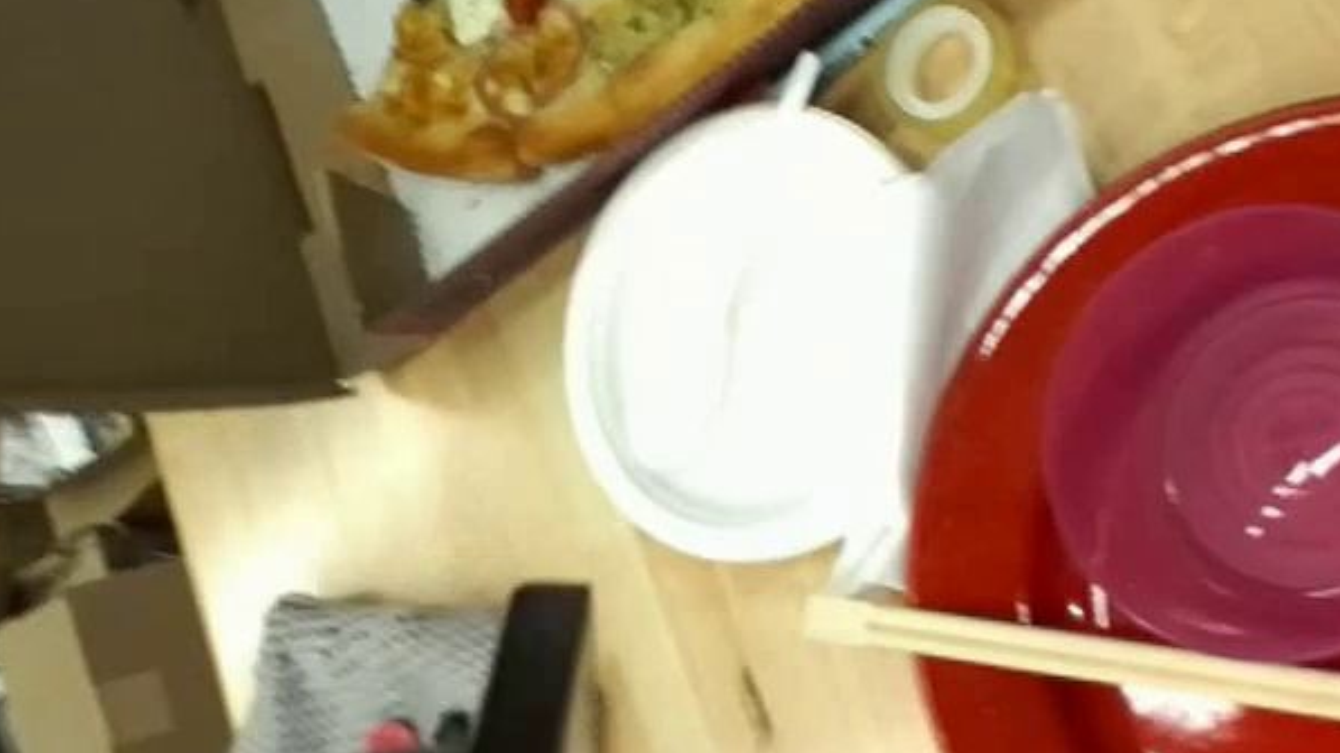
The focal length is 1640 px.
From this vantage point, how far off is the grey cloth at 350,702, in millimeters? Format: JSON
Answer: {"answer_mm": 621}
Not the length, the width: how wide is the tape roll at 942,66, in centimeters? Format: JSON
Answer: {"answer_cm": 5.9}
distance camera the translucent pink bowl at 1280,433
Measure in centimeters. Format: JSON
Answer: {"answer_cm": 46.2}
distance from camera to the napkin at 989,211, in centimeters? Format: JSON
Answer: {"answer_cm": 50.6}
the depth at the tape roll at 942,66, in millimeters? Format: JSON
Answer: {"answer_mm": 524}
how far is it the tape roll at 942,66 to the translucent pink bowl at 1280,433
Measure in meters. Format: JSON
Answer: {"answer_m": 0.160}
